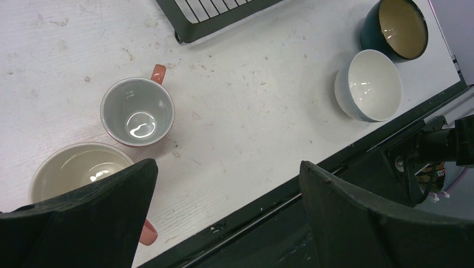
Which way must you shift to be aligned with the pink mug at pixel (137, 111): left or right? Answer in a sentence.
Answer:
Relative to the gripper, the pink mug at pixel (137, 111) is on the left.
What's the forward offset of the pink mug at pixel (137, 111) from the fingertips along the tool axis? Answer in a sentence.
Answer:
For the fingertips to be even with the pink mug at pixel (137, 111), the arm must advance 139 millimetres.
